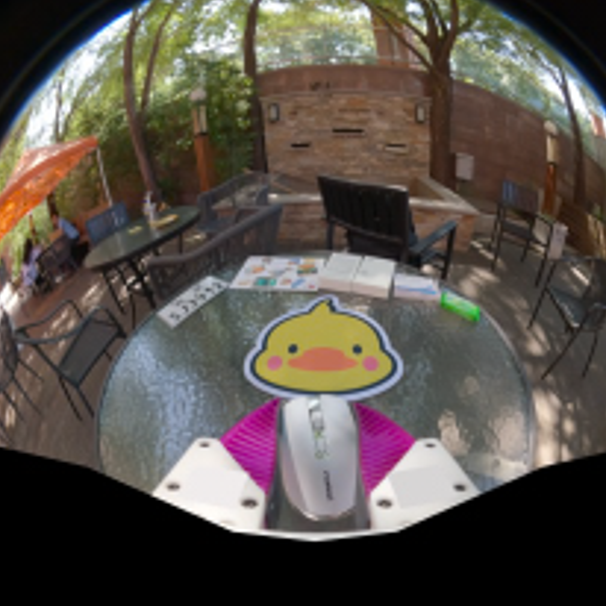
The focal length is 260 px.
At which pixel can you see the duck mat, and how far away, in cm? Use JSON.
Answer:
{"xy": [319, 354], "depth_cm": 40.7}

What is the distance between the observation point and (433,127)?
9.266 feet

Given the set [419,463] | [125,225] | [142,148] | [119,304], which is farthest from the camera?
[142,148]

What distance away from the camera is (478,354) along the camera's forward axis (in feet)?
1.193

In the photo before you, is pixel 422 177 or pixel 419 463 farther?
pixel 422 177

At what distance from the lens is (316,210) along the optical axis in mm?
2291

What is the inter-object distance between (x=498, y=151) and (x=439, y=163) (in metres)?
1.374

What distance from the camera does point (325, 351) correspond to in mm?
409

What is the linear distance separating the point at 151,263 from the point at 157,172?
3793 mm

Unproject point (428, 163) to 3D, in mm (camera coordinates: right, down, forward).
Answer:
(1934, -2221, 3259)

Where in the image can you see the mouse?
(319, 454)

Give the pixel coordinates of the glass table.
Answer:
(163, 392)

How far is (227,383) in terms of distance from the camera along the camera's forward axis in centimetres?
37.0

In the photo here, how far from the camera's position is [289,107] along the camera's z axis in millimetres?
3081

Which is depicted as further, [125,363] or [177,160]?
[177,160]

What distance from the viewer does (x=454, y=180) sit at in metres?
3.390

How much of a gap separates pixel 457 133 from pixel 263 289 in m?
4.403

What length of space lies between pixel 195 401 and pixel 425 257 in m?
1.233

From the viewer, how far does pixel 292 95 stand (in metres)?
2.945

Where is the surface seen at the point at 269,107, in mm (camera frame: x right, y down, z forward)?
(-567, -3041, 3101)
